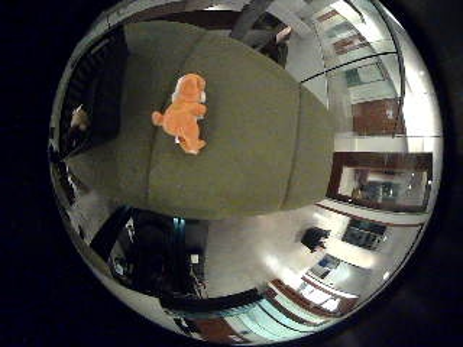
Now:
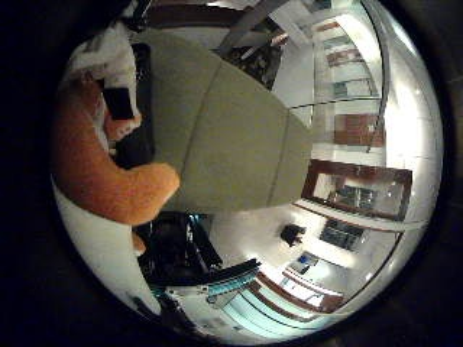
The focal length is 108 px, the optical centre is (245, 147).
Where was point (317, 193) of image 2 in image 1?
[341, 190]
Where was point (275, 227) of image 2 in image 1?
[296, 232]
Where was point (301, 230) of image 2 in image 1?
[325, 234]
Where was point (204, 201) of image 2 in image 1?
[186, 201]
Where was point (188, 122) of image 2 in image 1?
[162, 91]
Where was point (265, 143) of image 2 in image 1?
[274, 121]
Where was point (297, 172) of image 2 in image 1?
[320, 164]
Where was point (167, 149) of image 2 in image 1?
[135, 126]
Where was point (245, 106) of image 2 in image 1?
[239, 72]
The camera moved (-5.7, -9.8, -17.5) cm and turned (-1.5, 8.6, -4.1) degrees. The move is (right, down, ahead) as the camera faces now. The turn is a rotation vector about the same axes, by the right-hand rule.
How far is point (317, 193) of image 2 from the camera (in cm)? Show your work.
Same point in image 1: (341, 190)
Lens distortion: too large to triangulate
Depth ≈ 178.1 cm
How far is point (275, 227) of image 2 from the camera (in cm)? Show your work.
Same point in image 1: (296, 232)
Lens distortion: too large to triangulate
Depth ≈ 158.7 cm
